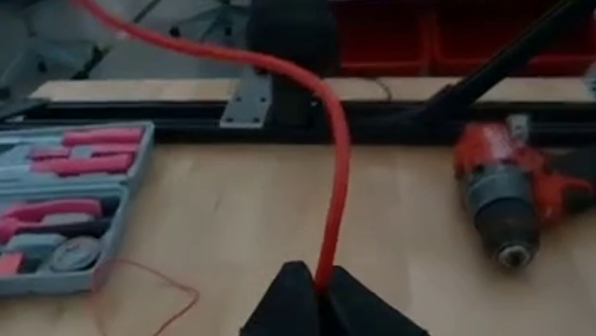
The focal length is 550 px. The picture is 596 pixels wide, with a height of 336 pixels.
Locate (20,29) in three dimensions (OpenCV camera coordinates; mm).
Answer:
(-1982, -988, 3828)

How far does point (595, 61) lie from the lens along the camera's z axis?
1.81m

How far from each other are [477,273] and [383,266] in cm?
7.2

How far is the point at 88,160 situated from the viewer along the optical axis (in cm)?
55.1

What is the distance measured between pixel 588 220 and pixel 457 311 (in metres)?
0.17

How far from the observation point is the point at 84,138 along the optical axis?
0.59 metres

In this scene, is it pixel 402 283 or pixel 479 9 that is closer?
pixel 402 283

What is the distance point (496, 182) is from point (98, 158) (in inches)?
15.02

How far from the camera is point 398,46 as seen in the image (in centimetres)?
194.5

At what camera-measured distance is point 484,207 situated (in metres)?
0.44

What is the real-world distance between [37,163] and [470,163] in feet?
1.40

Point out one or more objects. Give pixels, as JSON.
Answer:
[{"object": "red wire", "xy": [339, 177]}]

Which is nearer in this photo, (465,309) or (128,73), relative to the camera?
(465,309)

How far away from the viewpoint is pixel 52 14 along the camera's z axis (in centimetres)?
359.7

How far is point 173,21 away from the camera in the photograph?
11.585ft

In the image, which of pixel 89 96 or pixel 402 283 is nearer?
pixel 402 283

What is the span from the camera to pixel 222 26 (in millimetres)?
3393

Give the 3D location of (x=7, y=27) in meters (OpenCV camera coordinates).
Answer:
(-2.124, -1.022, 3.906)
